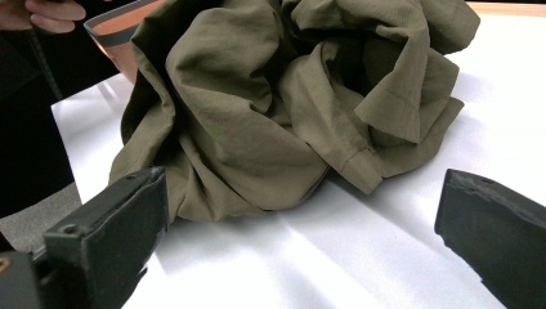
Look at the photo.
depth from camera for the surface at x=359, y=243
In centimetres, please.
=> 18.0
i need the depth for the surface at x=518, y=184
In centimetres, please.
=> 18.4
For this image, determine the depth of the surface at x=262, y=162. In centimetres, please.
=> 19.5
